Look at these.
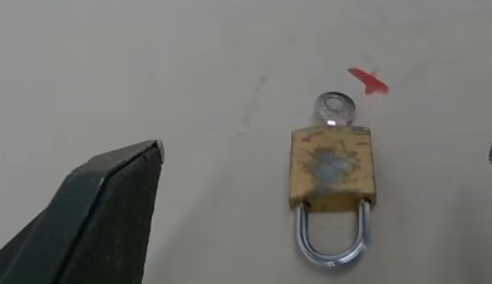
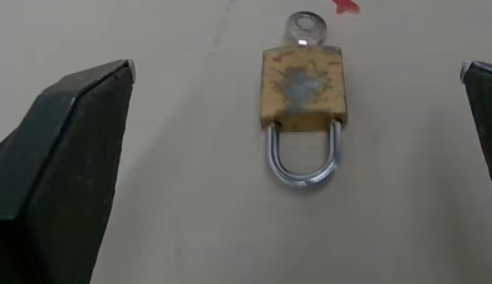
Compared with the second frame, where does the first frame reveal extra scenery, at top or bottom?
Top
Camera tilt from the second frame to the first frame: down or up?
Up
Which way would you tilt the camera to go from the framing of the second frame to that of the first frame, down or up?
Up
